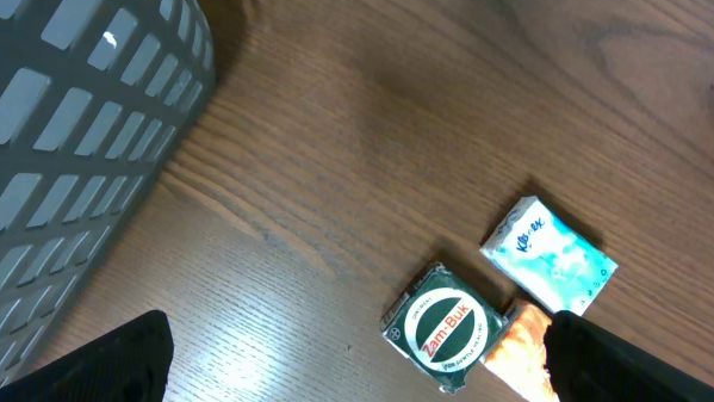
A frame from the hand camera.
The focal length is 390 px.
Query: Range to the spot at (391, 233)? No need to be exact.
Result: 29cm
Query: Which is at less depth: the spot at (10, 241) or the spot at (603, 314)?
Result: the spot at (10, 241)
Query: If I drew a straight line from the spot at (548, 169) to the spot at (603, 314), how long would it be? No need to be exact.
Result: 12cm
